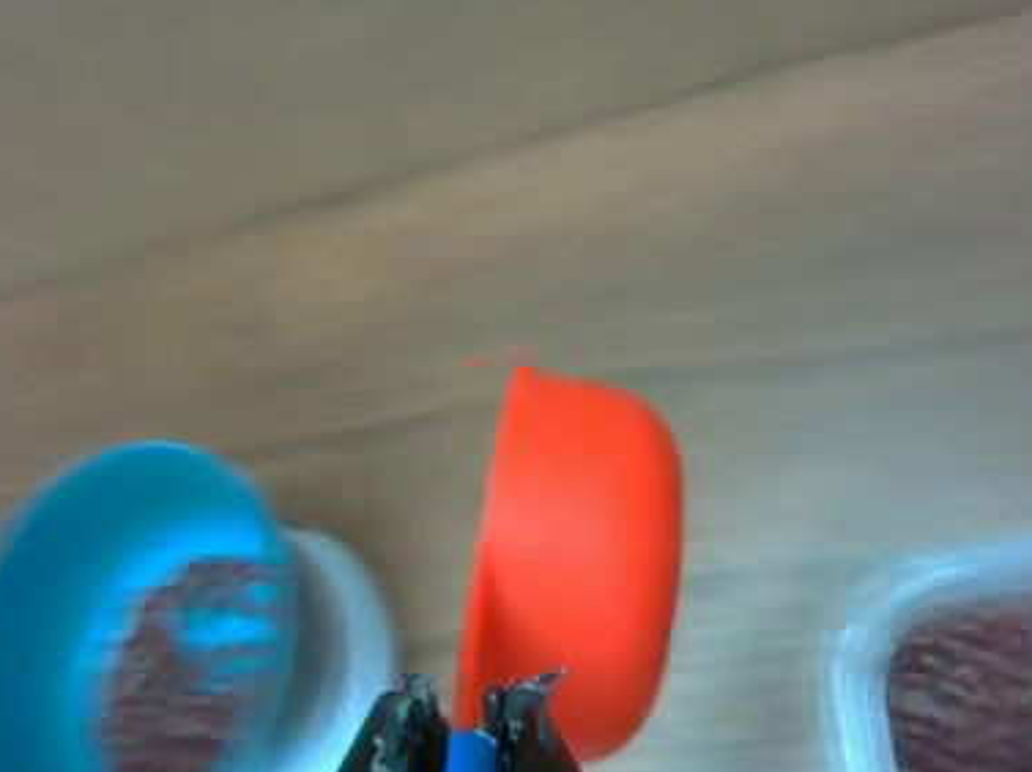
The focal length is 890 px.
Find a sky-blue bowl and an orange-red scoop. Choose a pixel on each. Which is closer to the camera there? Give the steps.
Sky-blue bowl: pixel (151, 505), depth ≈ 39.3 cm
Orange-red scoop: pixel (584, 494), depth ≈ 12.7 cm
Compare the depths: 12.7 < 39.3
Answer: orange-red scoop
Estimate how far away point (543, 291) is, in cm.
44.7
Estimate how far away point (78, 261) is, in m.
0.597
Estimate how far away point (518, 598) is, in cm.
12.2
